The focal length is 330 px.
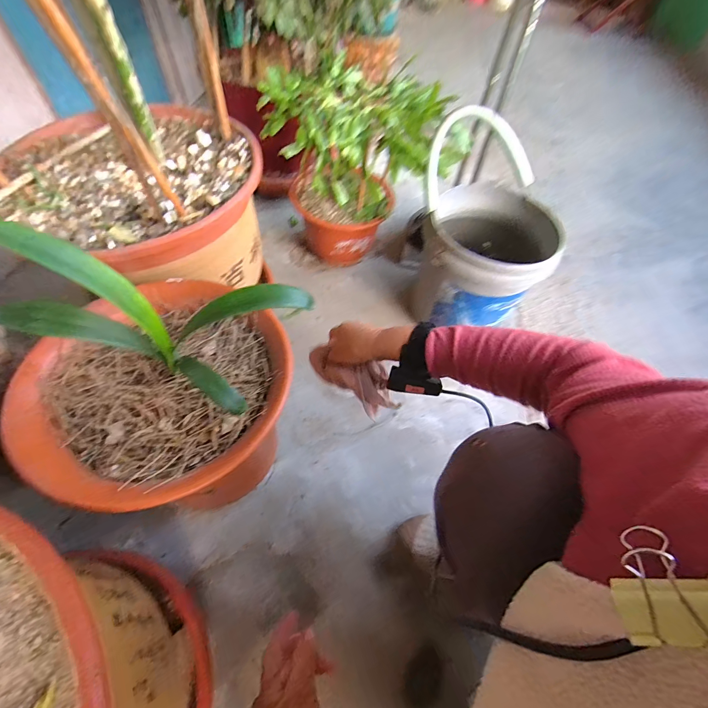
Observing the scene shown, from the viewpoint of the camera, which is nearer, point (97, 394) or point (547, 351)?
point (547, 351)

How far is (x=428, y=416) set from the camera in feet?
2.342

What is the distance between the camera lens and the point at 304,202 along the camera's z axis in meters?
0.836

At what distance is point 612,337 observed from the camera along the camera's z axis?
0.954m

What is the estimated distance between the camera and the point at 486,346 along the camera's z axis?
0.359 metres

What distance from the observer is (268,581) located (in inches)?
21.18

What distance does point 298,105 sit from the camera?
0.629 meters

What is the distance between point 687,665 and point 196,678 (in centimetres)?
53.6

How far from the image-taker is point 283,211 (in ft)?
3.558

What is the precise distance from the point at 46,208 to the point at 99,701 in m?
0.548

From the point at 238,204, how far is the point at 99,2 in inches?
8.90

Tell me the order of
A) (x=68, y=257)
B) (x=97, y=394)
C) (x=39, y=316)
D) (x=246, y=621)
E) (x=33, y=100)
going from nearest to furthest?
(x=68, y=257), (x=39, y=316), (x=97, y=394), (x=246, y=621), (x=33, y=100)

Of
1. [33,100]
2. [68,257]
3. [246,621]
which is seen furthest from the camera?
[33,100]

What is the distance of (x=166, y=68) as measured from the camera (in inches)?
50.64

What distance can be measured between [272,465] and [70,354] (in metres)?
0.361

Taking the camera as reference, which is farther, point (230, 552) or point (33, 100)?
point (33, 100)

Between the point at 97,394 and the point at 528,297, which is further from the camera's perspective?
the point at 528,297

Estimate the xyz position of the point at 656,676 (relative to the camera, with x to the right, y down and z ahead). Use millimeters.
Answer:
(115, 123, 127)

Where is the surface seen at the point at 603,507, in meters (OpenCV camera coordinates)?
(0.131, 0.080, 0.175)

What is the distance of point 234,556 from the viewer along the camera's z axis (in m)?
0.552

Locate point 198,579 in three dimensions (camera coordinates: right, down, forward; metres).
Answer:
(-0.245, 0.356, 0.528)

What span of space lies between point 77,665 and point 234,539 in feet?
1.270

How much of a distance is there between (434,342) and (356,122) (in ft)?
1.613
